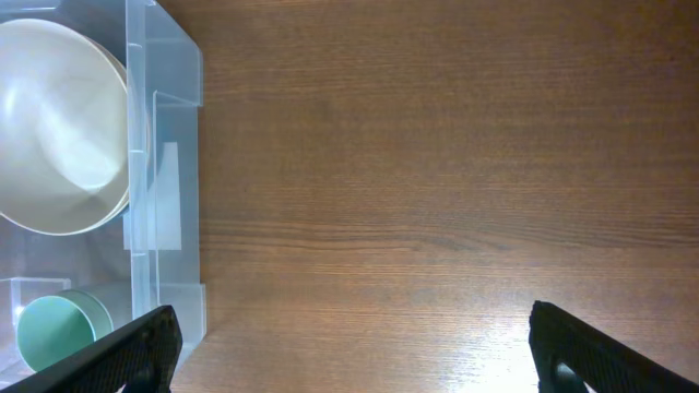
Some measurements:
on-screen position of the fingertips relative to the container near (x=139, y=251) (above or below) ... Below
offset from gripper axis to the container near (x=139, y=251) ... Left: 6 inches, down: 3 inches
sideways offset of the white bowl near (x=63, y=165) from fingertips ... Left: 13 inches
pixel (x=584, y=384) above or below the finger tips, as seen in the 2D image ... Below
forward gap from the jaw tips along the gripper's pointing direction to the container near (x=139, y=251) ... 6 inches
